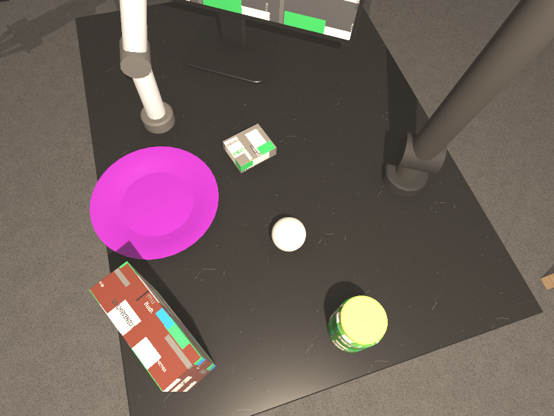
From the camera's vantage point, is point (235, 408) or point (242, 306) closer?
point (235, 408)

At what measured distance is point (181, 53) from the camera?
98.3cm

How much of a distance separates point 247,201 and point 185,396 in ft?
1.246

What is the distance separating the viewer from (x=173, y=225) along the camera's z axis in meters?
0.776

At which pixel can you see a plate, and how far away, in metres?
(154, 202), 0.796 metres

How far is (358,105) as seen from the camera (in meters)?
0.933

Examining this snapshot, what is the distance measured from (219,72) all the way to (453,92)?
1.905ft

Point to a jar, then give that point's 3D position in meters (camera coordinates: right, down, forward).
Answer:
(357, 324), at (0.126, 0.181, 0.603)

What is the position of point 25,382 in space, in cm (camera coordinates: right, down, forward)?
(-95.6, 66.2, 146.7)

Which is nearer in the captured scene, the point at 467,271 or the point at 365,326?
the point at 365,326

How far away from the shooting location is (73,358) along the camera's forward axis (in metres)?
1.510

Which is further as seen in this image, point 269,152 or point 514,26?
point 269,152

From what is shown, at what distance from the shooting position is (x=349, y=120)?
0.912 metres

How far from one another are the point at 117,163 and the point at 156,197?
11.3 cm

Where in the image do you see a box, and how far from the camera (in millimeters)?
(152, 330), 509 millimeters

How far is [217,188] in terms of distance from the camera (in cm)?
79.5

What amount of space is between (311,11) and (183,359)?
717 mm

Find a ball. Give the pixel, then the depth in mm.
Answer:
(289, 234), 713 mm

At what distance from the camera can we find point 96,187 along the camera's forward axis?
0.785 m

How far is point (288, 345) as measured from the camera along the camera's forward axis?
0.691m

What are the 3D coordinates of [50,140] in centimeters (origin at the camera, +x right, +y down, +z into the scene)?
(-113.6, -33.8, 193.4)
